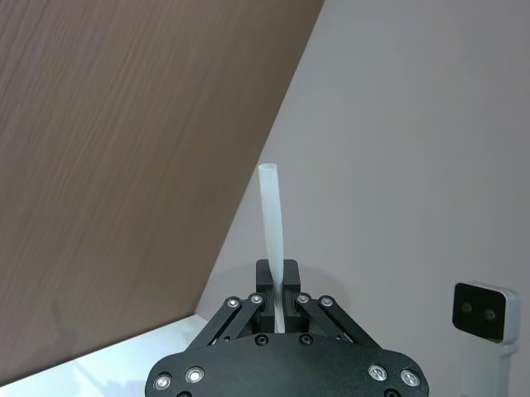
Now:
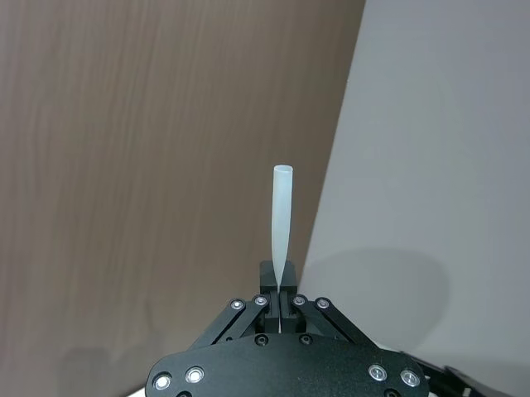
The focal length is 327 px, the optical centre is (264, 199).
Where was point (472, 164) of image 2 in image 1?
[383, 193]
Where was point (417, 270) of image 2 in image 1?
[320, 290]
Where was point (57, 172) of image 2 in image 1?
out of view
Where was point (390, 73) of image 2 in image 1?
[325, 94]
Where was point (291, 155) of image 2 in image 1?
[214, 151]
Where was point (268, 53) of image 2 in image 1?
[209, 33]
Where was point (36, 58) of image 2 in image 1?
out of view
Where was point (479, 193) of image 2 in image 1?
[385, 222]
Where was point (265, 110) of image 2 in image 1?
[194, 93]
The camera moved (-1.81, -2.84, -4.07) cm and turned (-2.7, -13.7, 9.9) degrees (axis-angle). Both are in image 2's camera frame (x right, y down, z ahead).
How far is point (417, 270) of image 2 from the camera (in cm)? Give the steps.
Match in image 1: (320, 290)
Lens distortion: small
Without the rotation = (320, 290) rotated by (2.7, 13.7, -9.9) degrees = (419, 261)
Disparity in y = 261 − 270 = -9 px, too small to triangulate
Estimated depth ≈ 72.6 cm
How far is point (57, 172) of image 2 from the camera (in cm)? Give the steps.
Match in image 1: out of view, so can't triangulate
Estimated depth ≈ 31.3 cm
